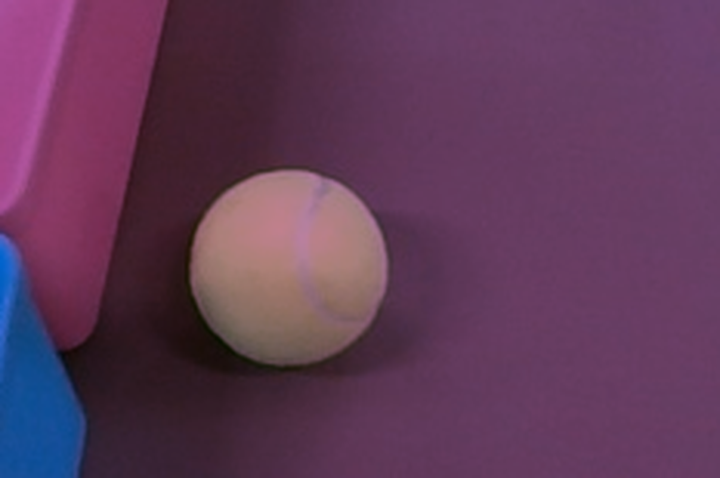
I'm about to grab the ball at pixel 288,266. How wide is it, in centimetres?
6.6

